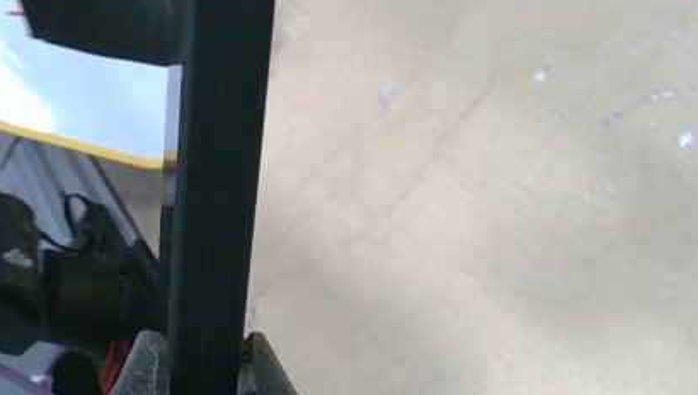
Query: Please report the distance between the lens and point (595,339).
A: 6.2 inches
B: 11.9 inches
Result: B
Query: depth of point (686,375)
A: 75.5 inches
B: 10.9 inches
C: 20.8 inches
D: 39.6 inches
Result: B
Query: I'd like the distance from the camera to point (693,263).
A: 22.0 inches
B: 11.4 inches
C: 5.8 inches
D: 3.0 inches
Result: B
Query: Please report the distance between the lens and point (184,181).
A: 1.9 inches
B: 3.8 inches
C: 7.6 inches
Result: B
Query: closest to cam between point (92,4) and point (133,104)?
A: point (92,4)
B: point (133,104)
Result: A
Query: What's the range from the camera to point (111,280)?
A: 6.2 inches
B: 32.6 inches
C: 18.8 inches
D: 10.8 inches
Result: C
